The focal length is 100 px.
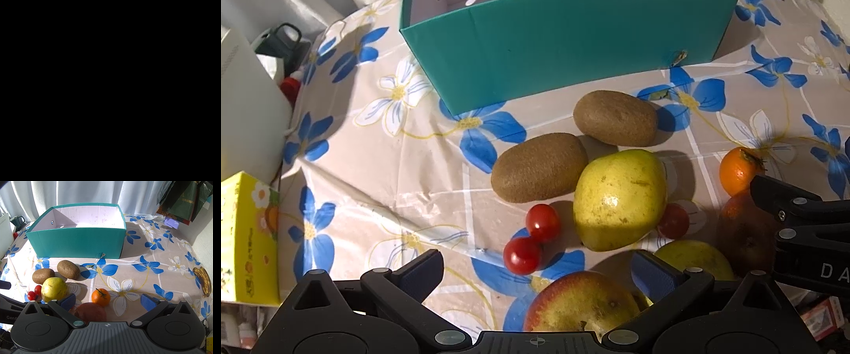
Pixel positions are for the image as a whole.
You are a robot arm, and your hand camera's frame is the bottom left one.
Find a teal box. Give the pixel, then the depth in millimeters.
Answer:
(80,243), 248 millimeters

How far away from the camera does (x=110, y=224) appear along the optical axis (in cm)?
41.2

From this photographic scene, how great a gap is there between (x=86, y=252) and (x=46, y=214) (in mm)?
248

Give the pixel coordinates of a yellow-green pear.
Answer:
[54, 289]

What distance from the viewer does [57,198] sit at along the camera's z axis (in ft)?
1.18

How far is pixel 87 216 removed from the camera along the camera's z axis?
37.8 centimetres

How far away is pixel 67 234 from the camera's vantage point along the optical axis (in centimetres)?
21.9

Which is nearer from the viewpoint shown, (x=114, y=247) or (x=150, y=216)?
(x=114, y=247)

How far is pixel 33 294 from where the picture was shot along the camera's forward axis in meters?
0.20

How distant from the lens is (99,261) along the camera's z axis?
29.6cm

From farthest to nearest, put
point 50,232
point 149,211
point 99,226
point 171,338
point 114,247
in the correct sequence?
point 149,211 → point 99,226 → point 114,247 → point 50,232 → point 171,338

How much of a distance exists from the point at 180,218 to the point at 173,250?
0.494ft

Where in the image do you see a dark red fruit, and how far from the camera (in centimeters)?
(90, 312), 15.8 centimeters

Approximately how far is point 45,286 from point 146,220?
0.60 meters

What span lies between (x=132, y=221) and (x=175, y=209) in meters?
0.24

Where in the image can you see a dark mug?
(17, 221)

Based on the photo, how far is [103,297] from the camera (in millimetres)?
197

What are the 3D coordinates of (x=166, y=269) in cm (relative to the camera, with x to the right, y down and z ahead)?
(20.2, -0.2, 30.0)

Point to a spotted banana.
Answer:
(203,280)

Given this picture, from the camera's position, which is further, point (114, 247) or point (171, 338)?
point (114, 247)

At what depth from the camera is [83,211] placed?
0.35 metres

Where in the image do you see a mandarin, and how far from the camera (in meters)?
(100, 297), 0.197 meters

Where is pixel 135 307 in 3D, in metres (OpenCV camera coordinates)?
(0.067, 0.089, 0.225)
